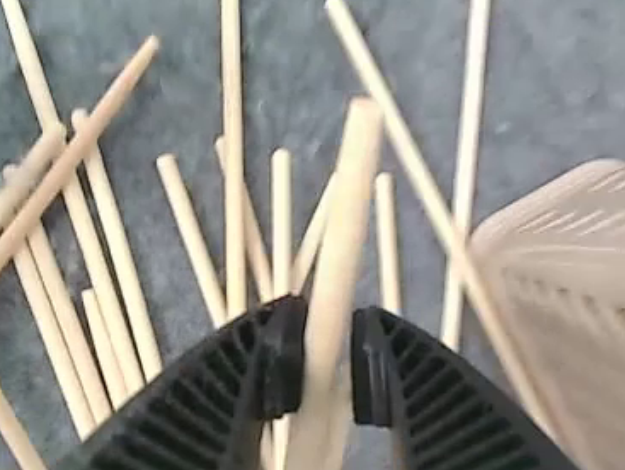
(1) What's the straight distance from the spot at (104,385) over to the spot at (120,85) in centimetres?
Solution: approx. 9.5 cm
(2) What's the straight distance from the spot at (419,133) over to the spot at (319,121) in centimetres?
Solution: approx. 3.4 cm
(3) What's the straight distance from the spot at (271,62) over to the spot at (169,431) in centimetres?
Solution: approx. 17.2 cm
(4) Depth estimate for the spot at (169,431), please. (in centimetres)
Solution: approx. 10.0 cm
